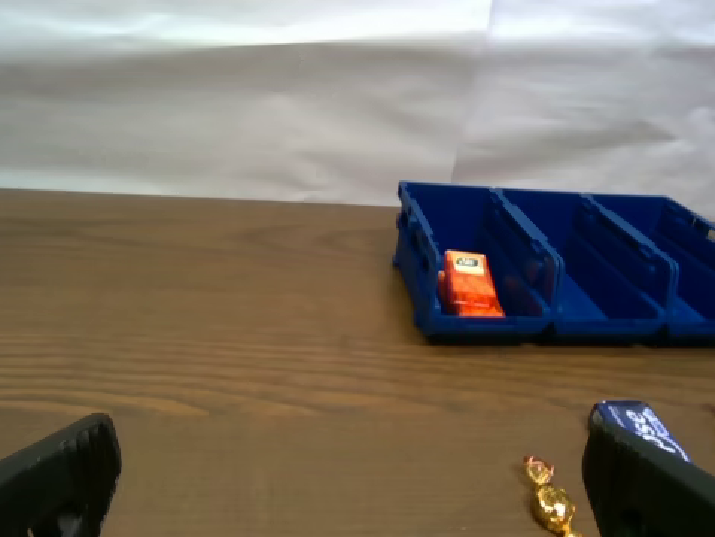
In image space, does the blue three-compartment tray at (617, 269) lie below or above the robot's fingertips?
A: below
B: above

B: above

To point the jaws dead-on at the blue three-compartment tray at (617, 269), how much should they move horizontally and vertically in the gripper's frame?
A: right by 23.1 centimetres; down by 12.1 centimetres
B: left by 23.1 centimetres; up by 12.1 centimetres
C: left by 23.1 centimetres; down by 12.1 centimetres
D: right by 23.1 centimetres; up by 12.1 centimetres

A: right by 23.1 centimetres; down by 12.1 centimetres

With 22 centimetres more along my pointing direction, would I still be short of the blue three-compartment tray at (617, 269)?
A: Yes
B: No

A: Yes

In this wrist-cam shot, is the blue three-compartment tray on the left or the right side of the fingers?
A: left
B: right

B: right

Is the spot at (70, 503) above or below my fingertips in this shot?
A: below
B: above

A: below

